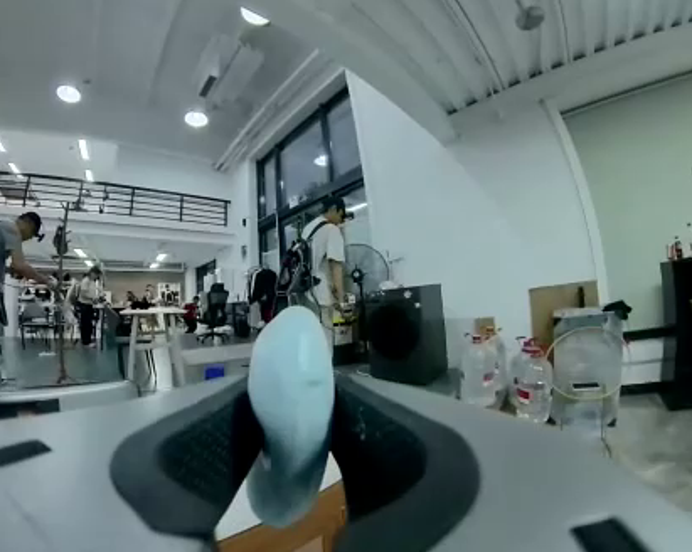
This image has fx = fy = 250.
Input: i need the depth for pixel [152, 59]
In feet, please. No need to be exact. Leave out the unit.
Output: 10
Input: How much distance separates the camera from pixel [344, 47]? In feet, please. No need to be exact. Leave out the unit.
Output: 4
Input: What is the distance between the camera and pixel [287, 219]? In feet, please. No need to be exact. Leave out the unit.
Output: 17
